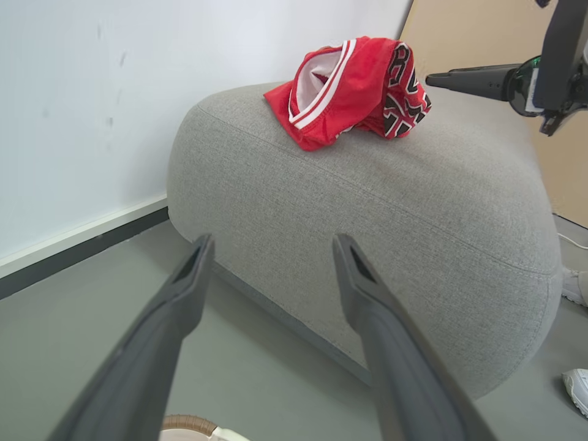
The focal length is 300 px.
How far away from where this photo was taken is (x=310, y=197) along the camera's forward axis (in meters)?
0.370

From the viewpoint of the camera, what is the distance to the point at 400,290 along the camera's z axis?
0.342 metres

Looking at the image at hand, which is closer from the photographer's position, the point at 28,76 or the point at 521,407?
the point at 28,76

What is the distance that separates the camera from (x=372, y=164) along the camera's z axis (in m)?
0.371

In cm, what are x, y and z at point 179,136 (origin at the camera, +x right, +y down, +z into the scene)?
(-17.5, -12.8, 45.1)

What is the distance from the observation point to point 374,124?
0.405 meters

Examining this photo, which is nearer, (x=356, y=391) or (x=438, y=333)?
(x=438, y=333)

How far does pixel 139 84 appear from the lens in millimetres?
486

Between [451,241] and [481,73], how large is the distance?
0.533ft

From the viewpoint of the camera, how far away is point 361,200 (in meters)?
0.353

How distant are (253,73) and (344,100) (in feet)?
1.457

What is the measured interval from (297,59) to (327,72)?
52.3cm

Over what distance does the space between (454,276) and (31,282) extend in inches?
24.87

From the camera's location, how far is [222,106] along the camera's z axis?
1.420ft

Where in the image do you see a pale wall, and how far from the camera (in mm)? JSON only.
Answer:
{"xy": [1, 122], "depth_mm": 344}

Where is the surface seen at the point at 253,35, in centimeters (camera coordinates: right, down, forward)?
(-8.8, -40.3, 65.4)

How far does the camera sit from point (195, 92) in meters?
0.590

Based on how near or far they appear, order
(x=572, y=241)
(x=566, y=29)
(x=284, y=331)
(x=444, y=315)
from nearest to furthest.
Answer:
1. (x=566, y=29)
2. (x=444, y=315)
3. (x=284, y=331)
4. (x=572, y=241)
